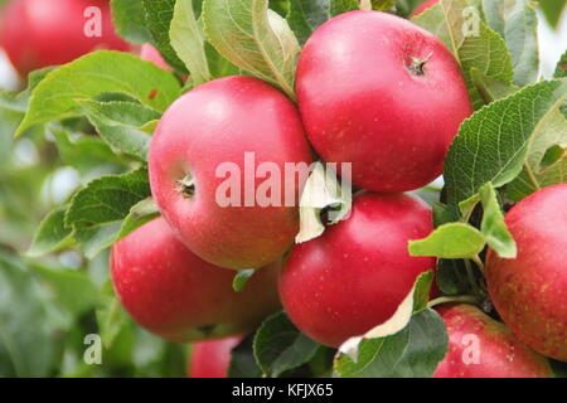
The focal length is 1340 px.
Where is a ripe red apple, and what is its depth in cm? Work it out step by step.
Location: (234, 159)
Edges: (224, 78), (234, 267)
Size in pixels = √((234 - 224)² + (267 - 78)²) = 189 px
Real size ≈ 7.0 cm
Distance = focal length · real size / size in pixels = 1340 · 7.0 / 189 = 49.6 cm
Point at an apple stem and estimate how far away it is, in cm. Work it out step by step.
Location: (455, 300)
Edges: (427, 302), (480, 299)
Size in pixels = √((480 - 427)² + (302 - 299)²) = 53 px
Real size ≈ 2.0 cm
Distance = focal length · real size / size in pixels = 1340 · 2.0 / 53 = 50.6 cm
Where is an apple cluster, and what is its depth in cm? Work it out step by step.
Location: (381, 212)
Edges: (161, 121), (558, 299)
Size in pixels = √((558 - 161)² + (299 - 121)²) = 435 px
Real size ≈ 16.0 cm
Distance = focal length · real size / size in pixels = 1340 · 16.0 / 435 = 49.3 cm
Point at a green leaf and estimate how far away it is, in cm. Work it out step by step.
Location: (98, 83)
Edges: (30, 98), (171, 74)
Size in pixels = √((171 - 30)² + (98 - 74)²) = 143 px
Real size ≈ 6.2 cm
Distance = focal length · real size / size in pixels = 1340 · 6.2 / 143 = 58.1 cm
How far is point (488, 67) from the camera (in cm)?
51.8
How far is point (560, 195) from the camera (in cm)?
47.9
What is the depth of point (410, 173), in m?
0.495
